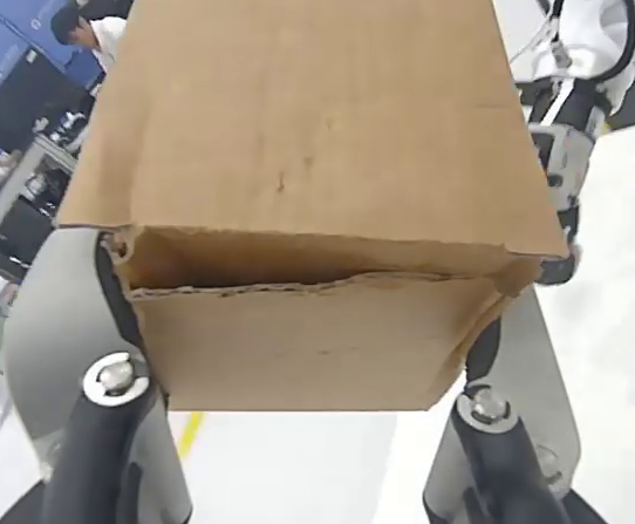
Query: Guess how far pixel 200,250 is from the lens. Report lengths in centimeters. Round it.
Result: The depth is 9 centimeters.
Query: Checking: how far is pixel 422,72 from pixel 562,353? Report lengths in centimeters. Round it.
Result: I get 61 centimeters.
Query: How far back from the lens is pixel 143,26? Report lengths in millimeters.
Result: That's 116 millimeters.
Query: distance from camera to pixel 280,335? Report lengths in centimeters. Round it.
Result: I'd estimate 11 centimeters.
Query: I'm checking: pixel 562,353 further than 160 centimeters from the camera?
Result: Nope
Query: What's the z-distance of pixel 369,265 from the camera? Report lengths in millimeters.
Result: Its depth is about 97 millimeters.
